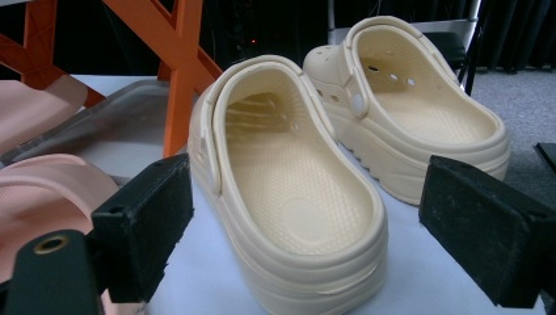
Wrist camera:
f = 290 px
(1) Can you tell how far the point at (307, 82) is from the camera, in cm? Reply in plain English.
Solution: The point at (307, 82) sits 21.0 cm from the camera.
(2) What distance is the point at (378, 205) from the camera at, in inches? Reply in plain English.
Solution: The distance between the lens and the point at (378, 205) is 5.7 in.
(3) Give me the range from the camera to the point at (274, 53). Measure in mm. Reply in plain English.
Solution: The estimated depth of the point at (274, 53) from the camera is 1904 mm.
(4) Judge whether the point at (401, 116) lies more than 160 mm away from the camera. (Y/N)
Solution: Y
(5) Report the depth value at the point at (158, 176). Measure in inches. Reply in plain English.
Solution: The point at (158, 176) is at a depth of 3.1 in.
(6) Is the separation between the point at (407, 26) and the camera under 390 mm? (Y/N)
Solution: Y
